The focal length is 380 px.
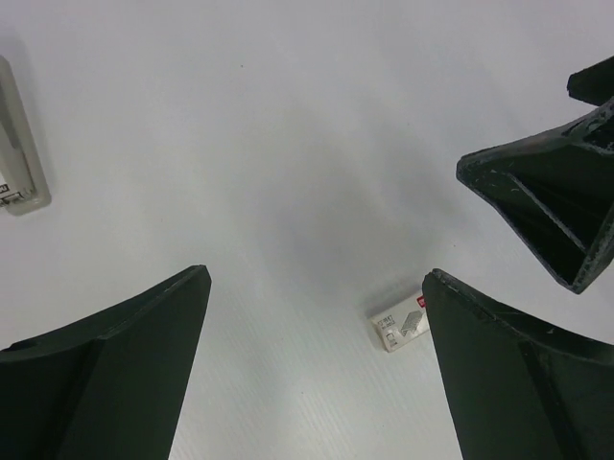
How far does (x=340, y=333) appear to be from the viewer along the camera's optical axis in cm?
31.1

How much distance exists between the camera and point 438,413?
30.6 centimetres

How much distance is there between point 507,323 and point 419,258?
0.802ft

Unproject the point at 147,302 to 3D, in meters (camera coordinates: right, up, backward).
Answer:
(-0.046, -0.020, -0.104)

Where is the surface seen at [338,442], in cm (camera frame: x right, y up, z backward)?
(2.1, -16.9, -29.6)

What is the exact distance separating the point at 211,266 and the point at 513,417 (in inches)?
10.40

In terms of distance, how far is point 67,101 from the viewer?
0.328 metres

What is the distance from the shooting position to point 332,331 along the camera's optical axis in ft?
1.021

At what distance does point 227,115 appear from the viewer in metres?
0.338

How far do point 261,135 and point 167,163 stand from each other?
0.281ft

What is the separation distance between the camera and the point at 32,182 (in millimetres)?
304

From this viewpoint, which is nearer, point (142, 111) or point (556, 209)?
point (556, 209)

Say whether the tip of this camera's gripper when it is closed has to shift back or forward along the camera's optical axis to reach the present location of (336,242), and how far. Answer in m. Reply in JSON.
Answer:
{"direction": "forward", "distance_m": 0.176}

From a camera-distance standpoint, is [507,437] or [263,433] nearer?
[507,437]

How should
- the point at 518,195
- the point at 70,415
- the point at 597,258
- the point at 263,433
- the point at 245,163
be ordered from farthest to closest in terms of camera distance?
the point at 245,163 → the point at 263,433 → the point at 518,195 → the point at 597,258 → the point at 70,415

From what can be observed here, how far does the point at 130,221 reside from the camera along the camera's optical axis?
0.313 metres

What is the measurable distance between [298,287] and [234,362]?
7.9 centimetres

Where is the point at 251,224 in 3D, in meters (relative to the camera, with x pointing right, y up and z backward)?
(-0.052, 0.005, -0.322)

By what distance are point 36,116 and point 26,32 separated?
8.4cm

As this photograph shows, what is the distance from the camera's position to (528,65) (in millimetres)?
375

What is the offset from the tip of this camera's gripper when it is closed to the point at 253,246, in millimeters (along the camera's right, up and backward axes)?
(-50, 5, -169)

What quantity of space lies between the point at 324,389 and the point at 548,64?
384 mm

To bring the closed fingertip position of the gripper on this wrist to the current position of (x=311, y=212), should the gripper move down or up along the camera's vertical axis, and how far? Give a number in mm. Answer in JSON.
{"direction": "up", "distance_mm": 35}

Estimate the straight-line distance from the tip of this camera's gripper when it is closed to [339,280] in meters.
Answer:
0.173

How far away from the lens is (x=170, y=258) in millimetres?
311

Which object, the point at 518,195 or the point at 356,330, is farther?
the point at 356,330

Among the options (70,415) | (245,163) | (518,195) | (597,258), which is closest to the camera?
(70,415)
